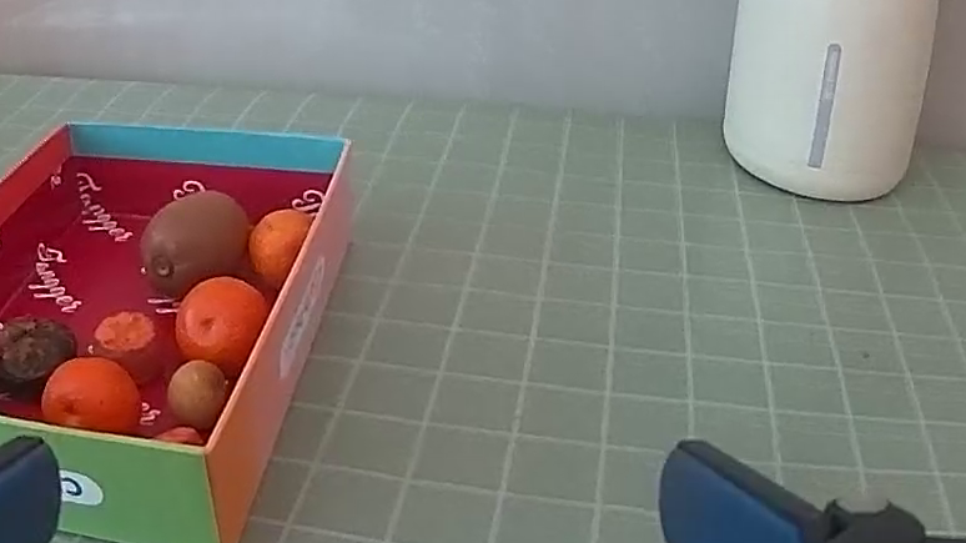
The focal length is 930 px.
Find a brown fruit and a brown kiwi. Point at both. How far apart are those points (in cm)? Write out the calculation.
Brown fruit: at (194, 381), depth ≈ 35.1 cm
Brown kiwi: at (194, 240), depth ≈ 41.8 cm
Gap in the image plane ≈ 5.5 cm
Depth gap = 41.8 - 35.1 = 6.7 cm
Total distance = √(gap in the image plane² + depth gap²) = √(5.5² + 6.7²) = 8.7 cm
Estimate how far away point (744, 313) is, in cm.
42.2
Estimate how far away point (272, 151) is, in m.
0.476
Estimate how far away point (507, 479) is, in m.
0.338
